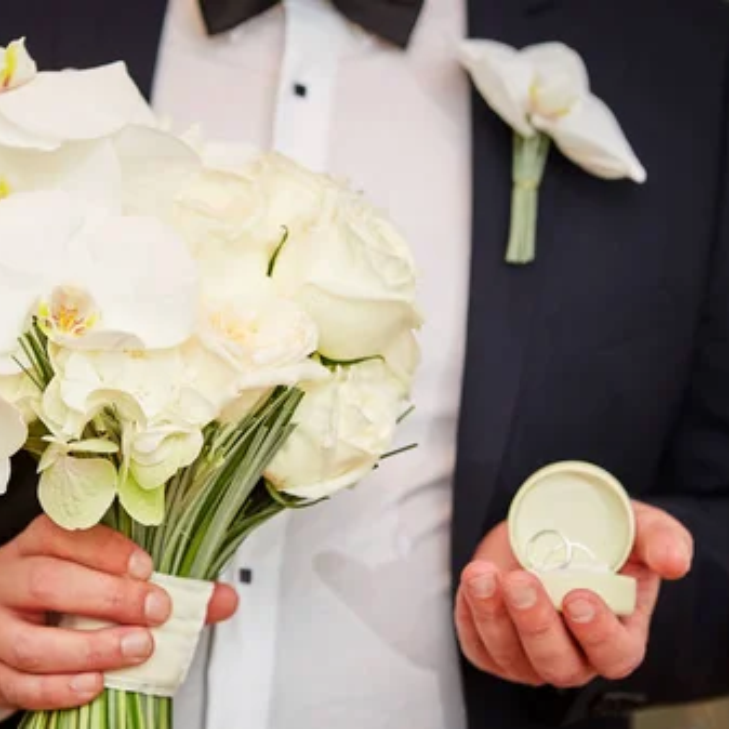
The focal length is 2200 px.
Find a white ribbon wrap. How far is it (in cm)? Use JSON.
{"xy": [165, 637], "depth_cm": 94.8}
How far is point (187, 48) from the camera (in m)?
1.206
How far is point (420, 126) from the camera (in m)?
1.188
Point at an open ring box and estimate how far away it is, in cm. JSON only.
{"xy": [576, 533], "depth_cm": 101.6}
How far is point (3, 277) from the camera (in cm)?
85.6
